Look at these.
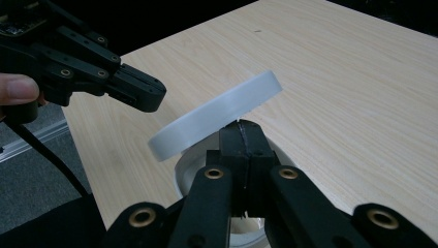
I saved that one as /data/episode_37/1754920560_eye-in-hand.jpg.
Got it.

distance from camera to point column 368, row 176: 246 mm
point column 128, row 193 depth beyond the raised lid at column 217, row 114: 156 mm
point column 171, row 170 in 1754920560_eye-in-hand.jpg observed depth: 266 mm
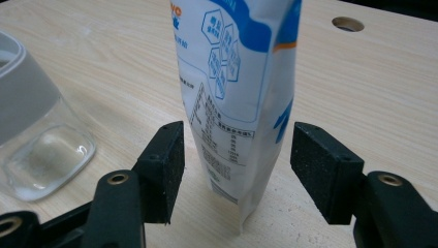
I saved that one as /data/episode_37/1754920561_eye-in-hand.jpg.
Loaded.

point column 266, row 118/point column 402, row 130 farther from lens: point column 402, row 130
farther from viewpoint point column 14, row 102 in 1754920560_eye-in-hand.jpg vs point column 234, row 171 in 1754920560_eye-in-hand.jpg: point column 14, row 102 in 1754920560_eye-in-hand.jpg
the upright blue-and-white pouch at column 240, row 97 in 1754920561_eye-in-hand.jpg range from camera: 73 mm
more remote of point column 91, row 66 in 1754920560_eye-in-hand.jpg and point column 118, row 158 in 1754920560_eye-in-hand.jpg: point column 118, row 158 in 1754920560_eye-in-hand.jpg
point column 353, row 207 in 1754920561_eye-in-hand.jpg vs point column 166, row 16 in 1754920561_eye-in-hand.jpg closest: point column 353, row 207 in 1754920561_eye-in-hand.jpg
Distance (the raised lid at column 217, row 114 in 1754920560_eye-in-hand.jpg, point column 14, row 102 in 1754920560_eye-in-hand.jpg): 136 mm
